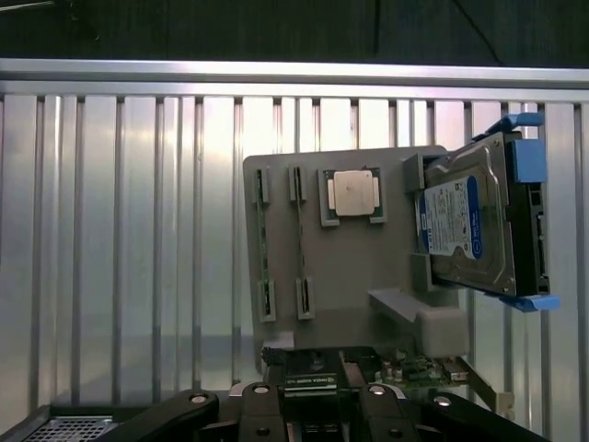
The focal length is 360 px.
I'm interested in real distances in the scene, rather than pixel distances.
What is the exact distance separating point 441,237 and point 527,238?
0.298 ft

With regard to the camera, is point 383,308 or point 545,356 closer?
point 383,308

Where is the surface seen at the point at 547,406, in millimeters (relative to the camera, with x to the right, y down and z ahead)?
(263, 188, 372)

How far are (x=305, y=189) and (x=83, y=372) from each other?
0.283 meters

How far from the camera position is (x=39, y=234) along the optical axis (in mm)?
356

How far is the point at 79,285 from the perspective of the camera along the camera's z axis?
356 millimetres

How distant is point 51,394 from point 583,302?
0.549 meters

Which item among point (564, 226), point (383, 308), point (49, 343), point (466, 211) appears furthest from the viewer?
point (564, 226)

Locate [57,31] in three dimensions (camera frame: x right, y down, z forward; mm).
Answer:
(-775, -635, 1175)

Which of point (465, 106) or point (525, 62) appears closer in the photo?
point (465, 106)

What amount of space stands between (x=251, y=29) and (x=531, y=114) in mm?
1184

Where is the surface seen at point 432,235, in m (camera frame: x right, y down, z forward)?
(0.123, 0.009, 0.321)

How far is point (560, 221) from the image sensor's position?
0.378 m

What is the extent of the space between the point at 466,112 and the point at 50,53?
133.3cm

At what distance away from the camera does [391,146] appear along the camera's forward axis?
1.221 feet

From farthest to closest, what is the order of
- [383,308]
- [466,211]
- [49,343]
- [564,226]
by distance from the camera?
[564,226] → [49,343] → [383,308] → [466,211]

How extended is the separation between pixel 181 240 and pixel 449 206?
0.248 m

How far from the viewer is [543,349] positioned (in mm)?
374

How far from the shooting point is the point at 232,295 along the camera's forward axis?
36.1 cm

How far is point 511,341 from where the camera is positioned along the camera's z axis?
0.372 meters

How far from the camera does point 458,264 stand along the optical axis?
0.279 metres

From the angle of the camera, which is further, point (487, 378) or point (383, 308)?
point (487, 378)

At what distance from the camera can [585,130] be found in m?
0.381
